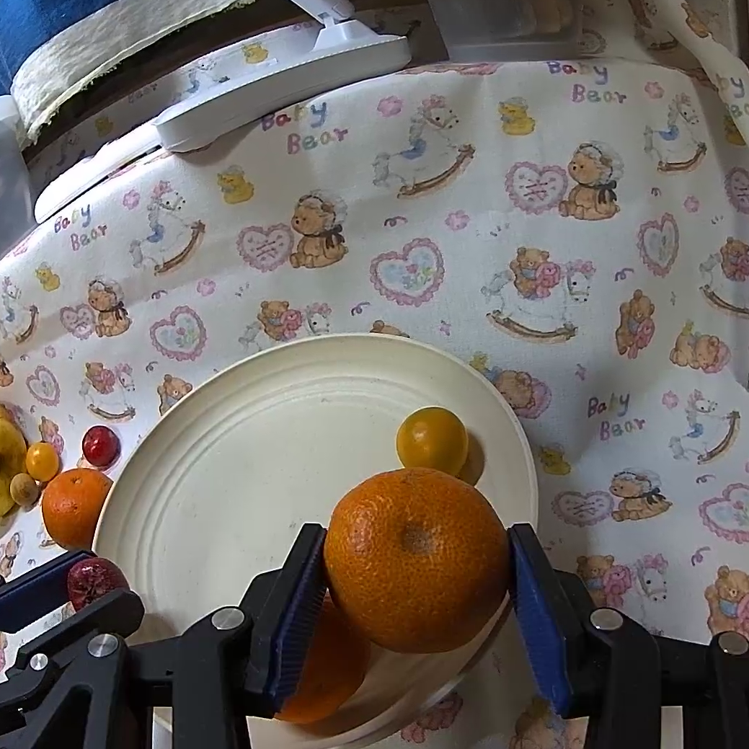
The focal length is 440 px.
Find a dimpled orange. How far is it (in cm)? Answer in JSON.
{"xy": [415, 546], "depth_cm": 9.9}
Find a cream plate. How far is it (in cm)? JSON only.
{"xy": [259, 455], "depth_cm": 20.8}
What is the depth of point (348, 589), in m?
0.099
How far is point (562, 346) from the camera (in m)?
0.199
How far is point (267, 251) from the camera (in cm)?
19.7
